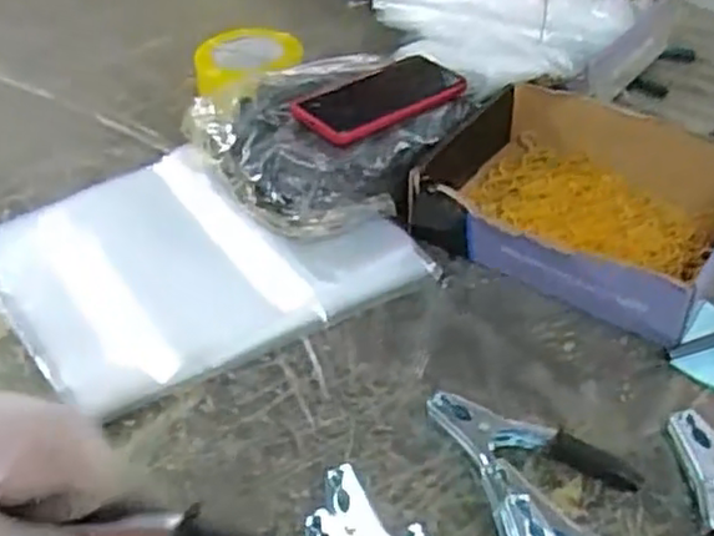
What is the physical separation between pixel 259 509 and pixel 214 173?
33.3 cm

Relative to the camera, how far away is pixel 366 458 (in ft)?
1.855

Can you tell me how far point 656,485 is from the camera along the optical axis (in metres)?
0.535

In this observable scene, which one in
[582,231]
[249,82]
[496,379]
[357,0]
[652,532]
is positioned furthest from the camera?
[357,0]

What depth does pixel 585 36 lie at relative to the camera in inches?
34.05

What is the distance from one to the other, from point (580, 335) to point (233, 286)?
0.290 metres

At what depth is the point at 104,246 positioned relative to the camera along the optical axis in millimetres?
746

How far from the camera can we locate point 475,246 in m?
0.680

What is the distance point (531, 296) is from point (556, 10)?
14.75 inches

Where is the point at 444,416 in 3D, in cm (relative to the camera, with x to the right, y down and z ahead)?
(6.1, 10.4, 56.4)

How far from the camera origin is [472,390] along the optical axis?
0.593m

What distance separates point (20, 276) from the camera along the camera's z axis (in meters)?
0.724

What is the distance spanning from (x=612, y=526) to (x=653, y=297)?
0.171 m

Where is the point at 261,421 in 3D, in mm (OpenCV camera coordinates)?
(-70, 113, 595)

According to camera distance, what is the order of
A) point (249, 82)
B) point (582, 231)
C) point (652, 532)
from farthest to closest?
1. point (249, 82)
2. point (582, 231)
3. point (652, 532)

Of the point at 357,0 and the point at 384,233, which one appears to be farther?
the point at 357,0

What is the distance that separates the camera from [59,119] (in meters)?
0.909

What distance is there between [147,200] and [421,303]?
11.38 inches

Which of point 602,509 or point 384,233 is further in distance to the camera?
point 384,233

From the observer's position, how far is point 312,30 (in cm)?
106.8

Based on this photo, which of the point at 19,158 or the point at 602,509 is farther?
the point at 19,158

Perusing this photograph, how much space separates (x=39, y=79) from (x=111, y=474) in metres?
0.839

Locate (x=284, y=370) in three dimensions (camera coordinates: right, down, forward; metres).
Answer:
(-0.056, 0.079, 0.626)
